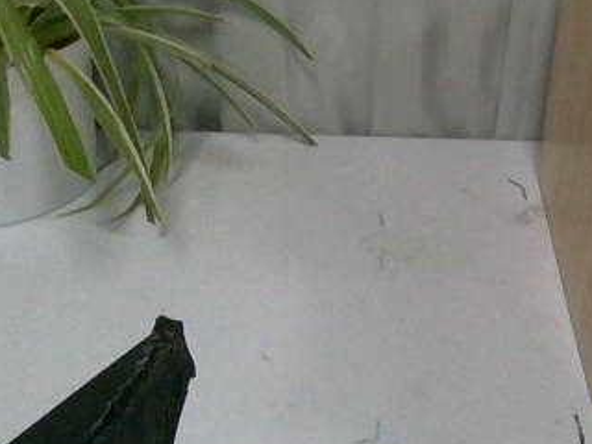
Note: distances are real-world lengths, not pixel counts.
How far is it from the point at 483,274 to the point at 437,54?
0.727ft

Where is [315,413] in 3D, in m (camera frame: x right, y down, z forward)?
(0.012, 0.110, 0.434)

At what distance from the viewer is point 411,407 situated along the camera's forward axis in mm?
432

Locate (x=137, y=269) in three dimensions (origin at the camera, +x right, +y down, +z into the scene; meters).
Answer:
(-0.111, 0.033, 0.554)

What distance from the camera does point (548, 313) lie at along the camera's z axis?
49.0 centimetres

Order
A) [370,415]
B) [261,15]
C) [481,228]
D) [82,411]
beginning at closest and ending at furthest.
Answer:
[82,411], [370,415], [481,228], [261,15]

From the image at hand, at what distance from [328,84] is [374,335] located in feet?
0.933

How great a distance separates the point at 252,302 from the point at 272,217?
10.0 centimetres

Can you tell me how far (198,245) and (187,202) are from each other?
6.0cm

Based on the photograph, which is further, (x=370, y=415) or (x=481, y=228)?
(x=481, y=228)

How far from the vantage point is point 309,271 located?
544 mm

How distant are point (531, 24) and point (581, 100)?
0.166 m

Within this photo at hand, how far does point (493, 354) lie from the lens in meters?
0.462

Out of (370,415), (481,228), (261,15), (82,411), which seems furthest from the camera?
(261,15)

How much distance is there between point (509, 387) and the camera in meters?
0.439

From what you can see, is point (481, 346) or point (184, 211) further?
point (184, 211)

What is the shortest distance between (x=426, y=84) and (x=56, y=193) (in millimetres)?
327

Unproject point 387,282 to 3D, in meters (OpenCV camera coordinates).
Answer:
(0.066, 0.043, 0.530)

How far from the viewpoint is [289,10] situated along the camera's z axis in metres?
0.644

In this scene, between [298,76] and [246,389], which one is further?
[298,76]

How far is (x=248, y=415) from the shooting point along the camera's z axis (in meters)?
0.436

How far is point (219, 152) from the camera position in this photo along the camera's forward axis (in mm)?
695

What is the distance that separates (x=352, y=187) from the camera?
2.080ft
